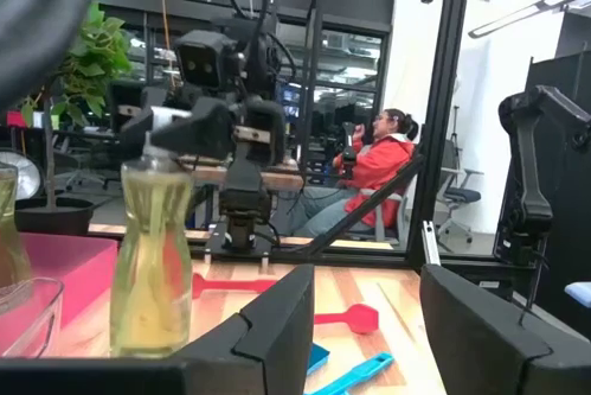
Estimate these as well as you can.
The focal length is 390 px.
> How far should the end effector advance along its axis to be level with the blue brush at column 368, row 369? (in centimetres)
~24.9 cm
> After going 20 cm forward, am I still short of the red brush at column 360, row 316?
yes
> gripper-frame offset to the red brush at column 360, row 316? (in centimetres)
right by 2.3 cm, down by 24.9 cm, forward by 35.0 cm
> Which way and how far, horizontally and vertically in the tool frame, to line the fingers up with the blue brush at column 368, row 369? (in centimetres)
right by 2.6 cm, down by 25.1 cm
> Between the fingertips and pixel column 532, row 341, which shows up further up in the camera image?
the fingertips
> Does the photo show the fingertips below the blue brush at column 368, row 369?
no
